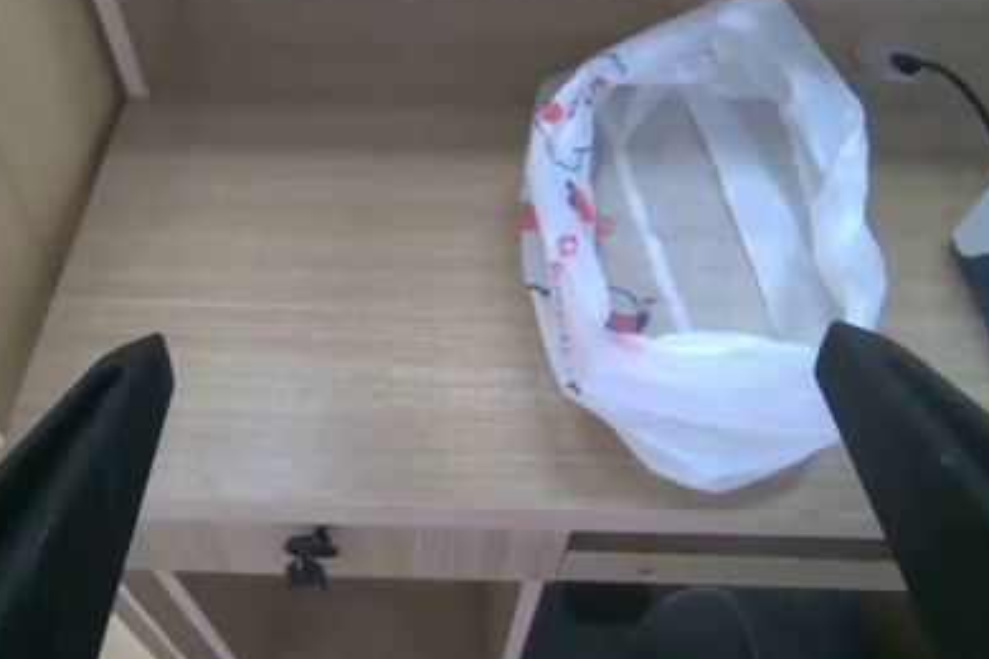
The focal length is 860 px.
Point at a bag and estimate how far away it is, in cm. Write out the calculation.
Position in the image: (703, 252)
Opposite edges: (522, 269), (867, 224)
Size in pixels = √((867 − 522)² + (269 − 224)²) = 348 px
True size ≈ 19.5 cm
Depth = focal length × true size / size in pixels = 860 × 19.5 / 348 = 48.2 cm
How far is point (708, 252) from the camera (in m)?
0.525
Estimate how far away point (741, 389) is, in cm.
38.0
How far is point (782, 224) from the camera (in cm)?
52.9
